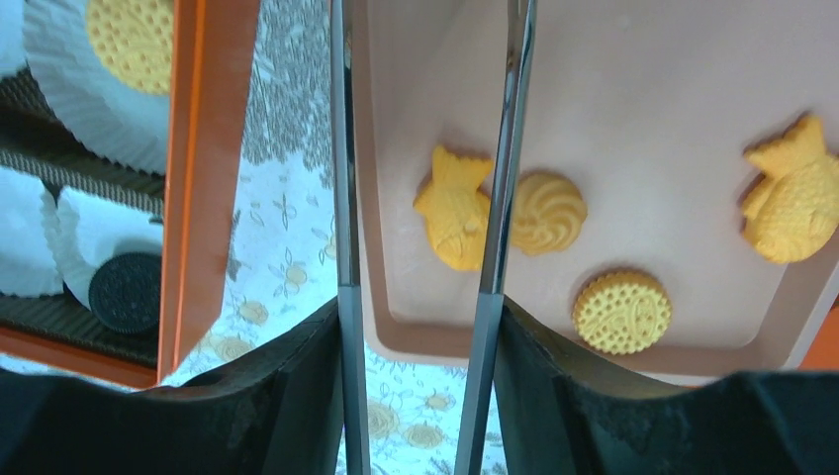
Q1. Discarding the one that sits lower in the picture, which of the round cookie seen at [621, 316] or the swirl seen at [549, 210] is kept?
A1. the swirl

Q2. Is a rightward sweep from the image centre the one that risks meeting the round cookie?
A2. yes

